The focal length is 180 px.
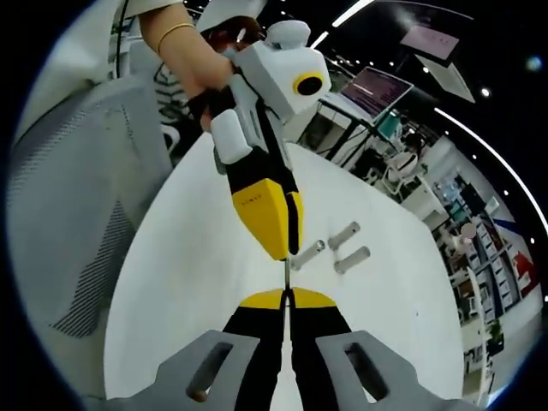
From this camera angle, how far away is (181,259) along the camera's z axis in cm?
17.8

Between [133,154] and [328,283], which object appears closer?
[133,154]

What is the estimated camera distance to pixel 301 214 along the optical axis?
14.1cm

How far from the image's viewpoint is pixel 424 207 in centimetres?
261.3

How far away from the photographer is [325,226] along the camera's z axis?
343 millimetres

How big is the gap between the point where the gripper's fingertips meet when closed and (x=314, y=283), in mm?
137

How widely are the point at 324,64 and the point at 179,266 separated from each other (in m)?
0.242

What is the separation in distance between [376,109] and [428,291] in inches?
25.88

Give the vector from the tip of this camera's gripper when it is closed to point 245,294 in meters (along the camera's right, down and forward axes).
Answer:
(-0.048, 0.038, 0.067)

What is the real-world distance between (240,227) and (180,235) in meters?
0.085

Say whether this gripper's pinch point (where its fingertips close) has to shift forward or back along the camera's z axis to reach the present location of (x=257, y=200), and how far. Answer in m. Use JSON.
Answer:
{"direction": "back", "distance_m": 0.023}

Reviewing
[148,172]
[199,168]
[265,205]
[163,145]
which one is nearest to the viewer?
[265,205]

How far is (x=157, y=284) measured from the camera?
14.6cm

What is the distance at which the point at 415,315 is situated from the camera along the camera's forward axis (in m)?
0.305

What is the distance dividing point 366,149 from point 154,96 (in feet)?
7.501

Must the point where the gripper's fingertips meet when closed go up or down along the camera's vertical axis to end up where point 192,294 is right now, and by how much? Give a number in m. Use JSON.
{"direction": "down", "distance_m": 0.030}

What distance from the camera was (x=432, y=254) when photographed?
618 millimetres

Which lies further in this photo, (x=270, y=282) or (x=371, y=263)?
(x=371, y=263)

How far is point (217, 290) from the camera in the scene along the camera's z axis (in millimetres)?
178

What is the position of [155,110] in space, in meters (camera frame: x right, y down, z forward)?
(-0.175, -0.135, 0.176)

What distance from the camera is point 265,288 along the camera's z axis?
20.9cm

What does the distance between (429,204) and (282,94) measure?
364.4cm

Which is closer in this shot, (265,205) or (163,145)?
(265,205)

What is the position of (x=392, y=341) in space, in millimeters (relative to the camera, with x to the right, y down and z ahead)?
(211, 255, 229)

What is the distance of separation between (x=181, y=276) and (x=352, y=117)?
620 mm

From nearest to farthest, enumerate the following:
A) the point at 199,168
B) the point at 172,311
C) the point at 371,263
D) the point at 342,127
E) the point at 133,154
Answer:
the point at 172,311
the point at 133,154
the point at 199,168
the point at 371,263
the point at 342,127

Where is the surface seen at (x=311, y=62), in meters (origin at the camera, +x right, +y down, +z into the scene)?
(0.021, -0.111, 0.103)
